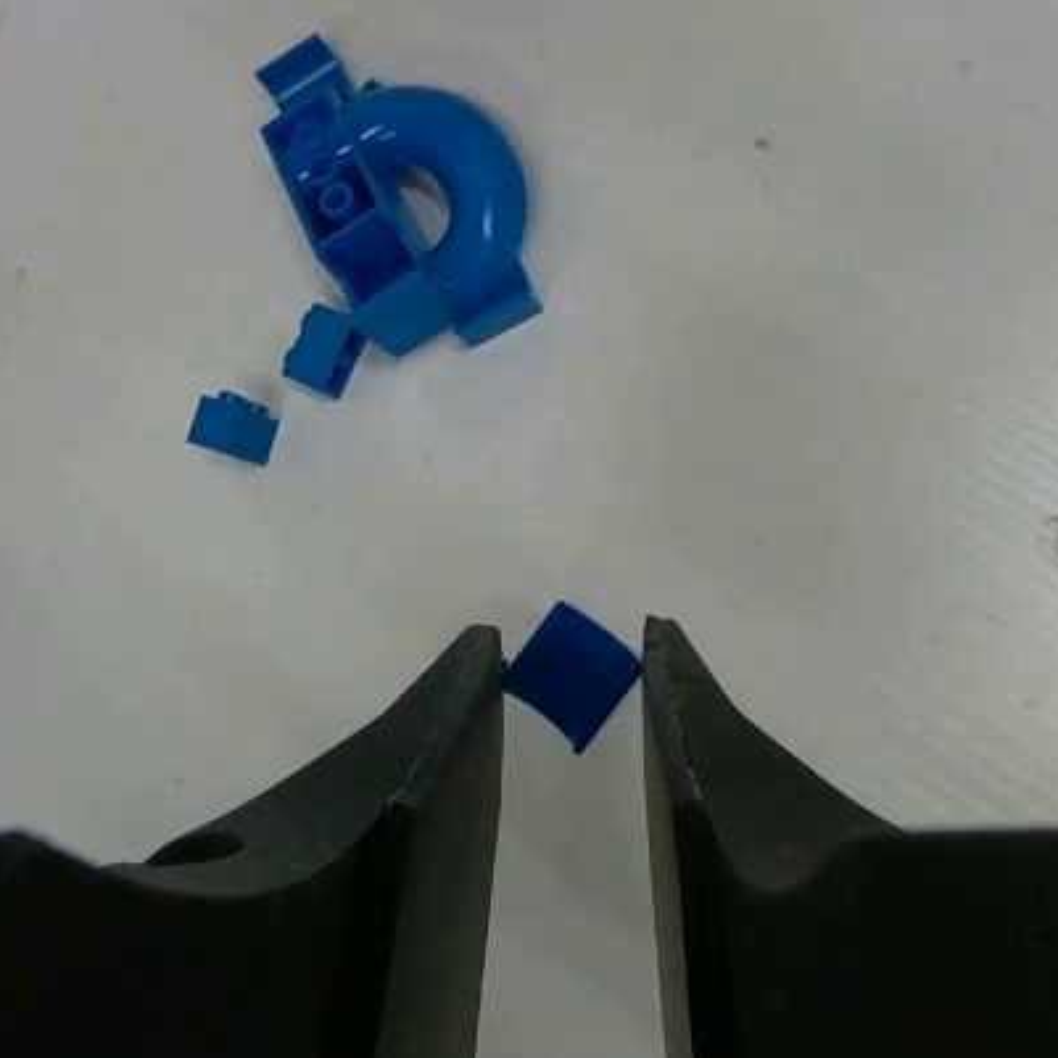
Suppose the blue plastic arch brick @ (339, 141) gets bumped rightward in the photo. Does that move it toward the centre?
yes
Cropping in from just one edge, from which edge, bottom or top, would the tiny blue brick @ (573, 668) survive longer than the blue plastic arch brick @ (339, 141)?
top
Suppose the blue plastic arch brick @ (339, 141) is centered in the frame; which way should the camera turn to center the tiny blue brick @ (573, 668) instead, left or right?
right
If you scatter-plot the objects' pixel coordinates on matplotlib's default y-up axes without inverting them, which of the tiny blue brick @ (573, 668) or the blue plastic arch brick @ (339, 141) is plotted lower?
the blue plastic arch brick
